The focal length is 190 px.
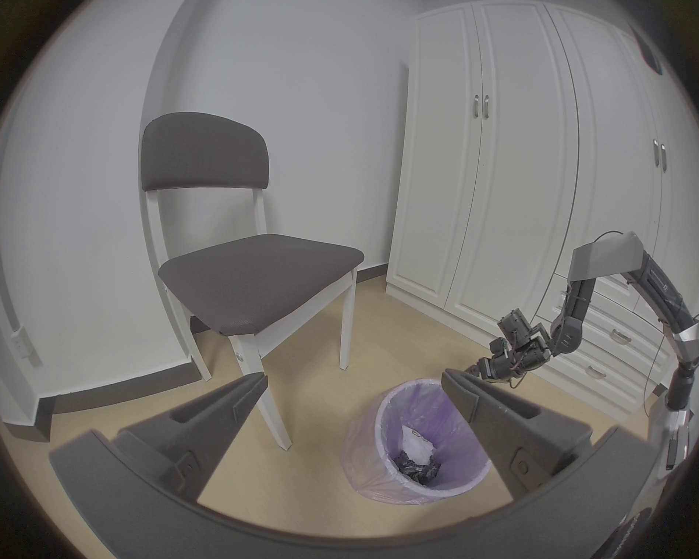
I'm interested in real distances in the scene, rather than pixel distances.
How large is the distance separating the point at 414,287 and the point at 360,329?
0.389 meters

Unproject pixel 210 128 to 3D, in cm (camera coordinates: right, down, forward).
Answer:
(-36.4, -39.6, 34.5)

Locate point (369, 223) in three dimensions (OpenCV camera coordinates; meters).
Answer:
(0.131, -0.363, 1.187)

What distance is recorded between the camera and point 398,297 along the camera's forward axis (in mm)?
1140

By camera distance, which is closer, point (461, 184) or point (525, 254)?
point (525, 254)

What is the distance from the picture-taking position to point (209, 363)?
57.7 cm

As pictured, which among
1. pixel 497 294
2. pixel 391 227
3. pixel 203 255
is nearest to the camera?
pixel 203 255

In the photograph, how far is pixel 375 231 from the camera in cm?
125.5

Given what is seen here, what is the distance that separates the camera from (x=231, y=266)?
1.054 feet

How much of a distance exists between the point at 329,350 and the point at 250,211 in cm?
65.9

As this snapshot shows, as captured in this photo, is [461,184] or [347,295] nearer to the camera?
[347,295]

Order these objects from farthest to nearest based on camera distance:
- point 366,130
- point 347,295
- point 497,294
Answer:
1. point 366,130
2. point 497,294
3. point 347,295

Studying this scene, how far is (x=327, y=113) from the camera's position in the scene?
2.396ft

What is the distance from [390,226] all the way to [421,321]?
718 millimetres

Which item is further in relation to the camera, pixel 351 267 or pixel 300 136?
pixel 300 136

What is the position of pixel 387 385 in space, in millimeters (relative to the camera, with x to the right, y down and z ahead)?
(130, 365, 594)

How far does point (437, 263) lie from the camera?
0.887 m

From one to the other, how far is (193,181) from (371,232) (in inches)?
40.38

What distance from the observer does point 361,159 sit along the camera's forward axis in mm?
957

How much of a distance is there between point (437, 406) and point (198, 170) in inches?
31.28

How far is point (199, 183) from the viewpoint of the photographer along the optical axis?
1.242 feet

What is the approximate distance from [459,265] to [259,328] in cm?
86.4

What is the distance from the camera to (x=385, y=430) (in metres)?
0.271
